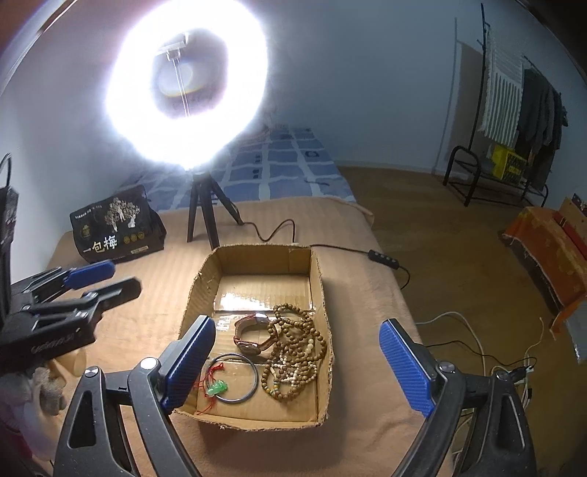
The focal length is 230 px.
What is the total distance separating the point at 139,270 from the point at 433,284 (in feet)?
3.161

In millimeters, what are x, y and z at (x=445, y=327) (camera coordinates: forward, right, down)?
(632, 524, 253)

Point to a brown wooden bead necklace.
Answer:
[297,352]

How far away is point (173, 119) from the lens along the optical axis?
0.274 m

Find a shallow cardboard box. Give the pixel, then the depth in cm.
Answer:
(318,279), 30.2 cm

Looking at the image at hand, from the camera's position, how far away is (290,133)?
117.8 centimetres

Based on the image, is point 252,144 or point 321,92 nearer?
point 252,144

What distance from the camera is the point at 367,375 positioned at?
0.249 metres

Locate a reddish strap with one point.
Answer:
(255, 332)

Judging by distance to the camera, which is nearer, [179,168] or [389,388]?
[389,388]

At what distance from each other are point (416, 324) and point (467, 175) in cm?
184.7

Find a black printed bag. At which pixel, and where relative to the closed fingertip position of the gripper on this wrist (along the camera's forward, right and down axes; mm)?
(117, 228), offset (251, -388, -94)

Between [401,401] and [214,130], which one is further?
[214,130]

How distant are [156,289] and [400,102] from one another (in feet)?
5.946

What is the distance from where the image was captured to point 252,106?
27.6 centimetres

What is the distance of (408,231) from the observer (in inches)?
40.83

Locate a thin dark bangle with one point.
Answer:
(231, 378)

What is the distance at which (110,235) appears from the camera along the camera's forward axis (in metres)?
0.374

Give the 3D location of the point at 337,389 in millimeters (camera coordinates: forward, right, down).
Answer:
(238, 52, 165)

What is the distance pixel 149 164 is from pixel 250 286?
1.033 m

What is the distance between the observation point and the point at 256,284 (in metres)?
0.354

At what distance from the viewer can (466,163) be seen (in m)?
1.270

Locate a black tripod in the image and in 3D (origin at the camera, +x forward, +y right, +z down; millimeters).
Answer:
[206,209], at (377, -159, -80)
